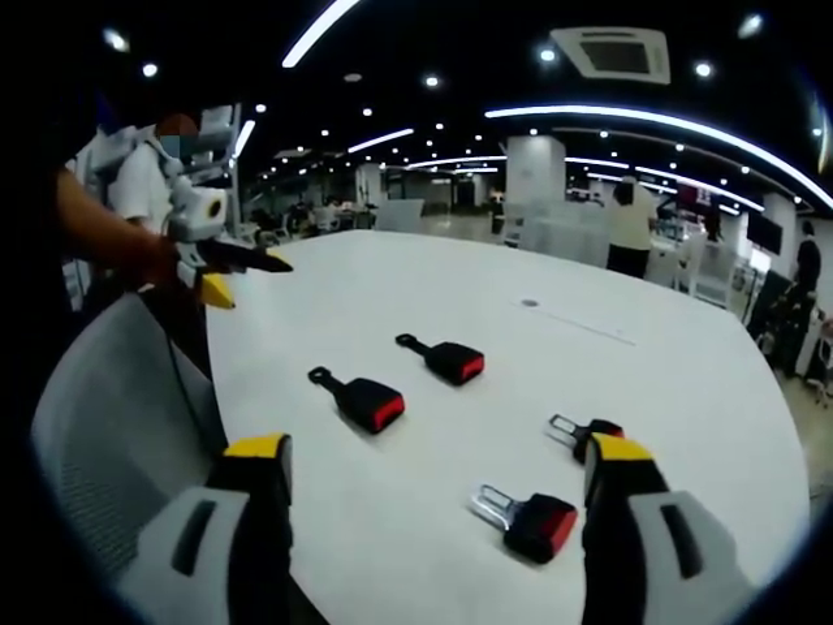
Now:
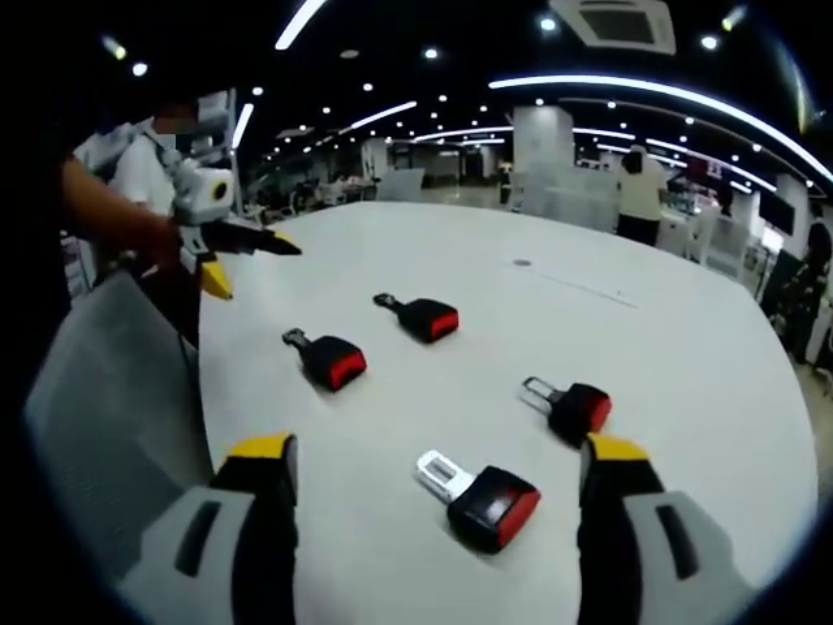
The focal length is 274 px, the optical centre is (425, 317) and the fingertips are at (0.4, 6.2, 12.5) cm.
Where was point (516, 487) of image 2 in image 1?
[560, 508]
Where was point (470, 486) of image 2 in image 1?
[522, 512]
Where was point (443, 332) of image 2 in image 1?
[471, 375]
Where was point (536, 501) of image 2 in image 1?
[575, 518]
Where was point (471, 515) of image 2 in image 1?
[527, 535]
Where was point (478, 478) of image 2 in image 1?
[527, 505]
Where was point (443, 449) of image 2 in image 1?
[491, 484]
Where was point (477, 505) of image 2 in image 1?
[529, 527]
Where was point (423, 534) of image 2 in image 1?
[482, 556]
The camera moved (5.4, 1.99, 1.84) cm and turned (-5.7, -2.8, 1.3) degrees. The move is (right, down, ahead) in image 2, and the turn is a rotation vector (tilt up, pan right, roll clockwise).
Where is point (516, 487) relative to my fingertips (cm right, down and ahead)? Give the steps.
Match in image 1: (560, 508)
Lens distortion: too large to triangulate
Depth ~ 13.6 cm
Right of the camera ~ 5.4 cm
Down from the camera ~ 10.3 cm
Offset = (right, down, depth) - fingertips = (5.4, 10.3, 13.6) - (0.4, 6.2, 12.5) = (5.0, 4.1, 1.1) cm
Is that point where the fingertips would close? no
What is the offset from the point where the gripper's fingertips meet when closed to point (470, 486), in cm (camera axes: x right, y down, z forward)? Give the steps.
Match in image 1: (522, 512)
Lens distortion: too large to triangulate
Depth ~ 14.8 cm
Right of the camera ~ 2.8 cm
Down from the camera ~ 10.7 cm
Offset = (right, down, depth) - fingertips = (2.8, 10.7, 14.8) - (0.4, 6.2, 12.5) = (2.4, 4.5, 2.3) cm
Is that point where the fingertips would close? no
